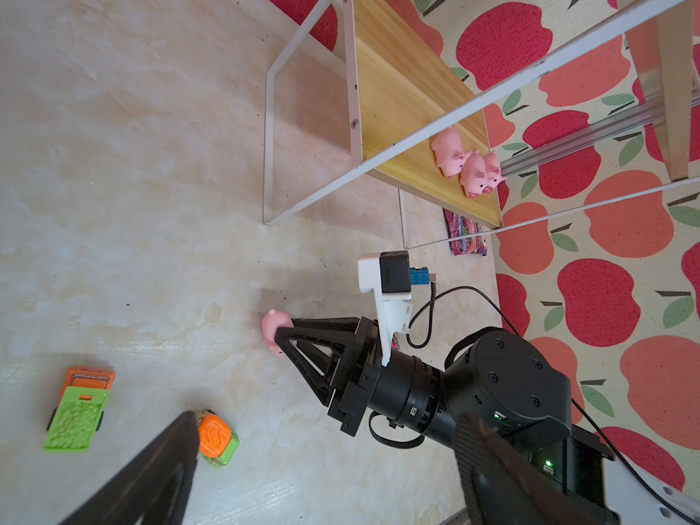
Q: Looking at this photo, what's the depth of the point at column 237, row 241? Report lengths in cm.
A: 32.1 cm.
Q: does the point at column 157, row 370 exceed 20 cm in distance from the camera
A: Yes.
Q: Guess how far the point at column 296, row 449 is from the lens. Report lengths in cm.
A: 32.9 cm.
